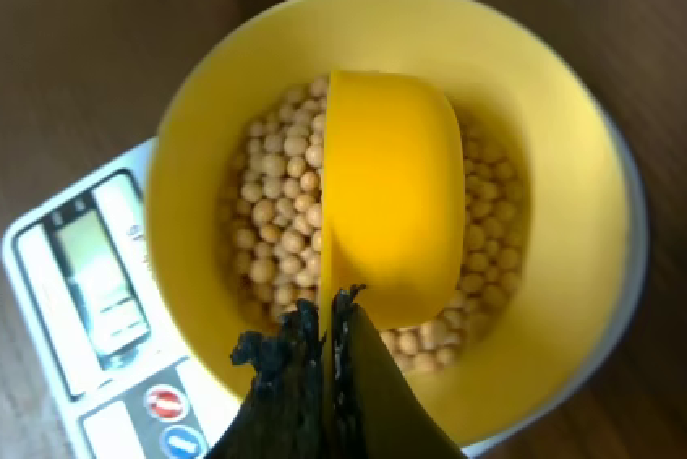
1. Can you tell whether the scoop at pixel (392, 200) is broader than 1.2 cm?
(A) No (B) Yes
(B) Yes
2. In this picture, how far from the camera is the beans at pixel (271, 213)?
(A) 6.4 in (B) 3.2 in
(A) 6.4 in
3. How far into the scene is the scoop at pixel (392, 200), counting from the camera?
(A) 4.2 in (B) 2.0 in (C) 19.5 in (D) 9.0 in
(A) 4.2 in
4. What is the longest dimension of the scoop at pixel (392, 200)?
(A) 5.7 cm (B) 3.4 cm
(A) 5.7 cm
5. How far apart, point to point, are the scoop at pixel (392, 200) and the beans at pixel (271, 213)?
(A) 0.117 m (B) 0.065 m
(B) 0.065 m
